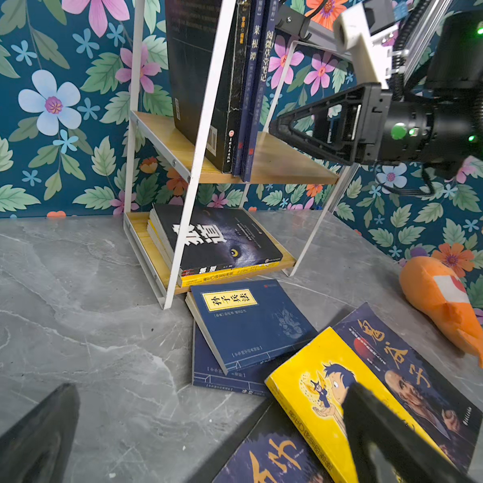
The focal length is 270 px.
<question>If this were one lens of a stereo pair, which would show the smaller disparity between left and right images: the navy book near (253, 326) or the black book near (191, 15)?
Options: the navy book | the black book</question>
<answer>the navy book</answer>
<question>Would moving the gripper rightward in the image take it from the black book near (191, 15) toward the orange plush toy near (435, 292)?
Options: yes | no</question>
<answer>yes</answer>
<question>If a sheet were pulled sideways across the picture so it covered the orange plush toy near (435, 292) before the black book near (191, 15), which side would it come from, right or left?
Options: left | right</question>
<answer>right</answer>
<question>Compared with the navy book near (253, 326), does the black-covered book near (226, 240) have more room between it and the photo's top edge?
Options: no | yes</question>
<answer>no</answer>
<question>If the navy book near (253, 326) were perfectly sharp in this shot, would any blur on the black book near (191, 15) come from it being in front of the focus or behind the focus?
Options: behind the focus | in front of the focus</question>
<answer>in front of the focus</answer>
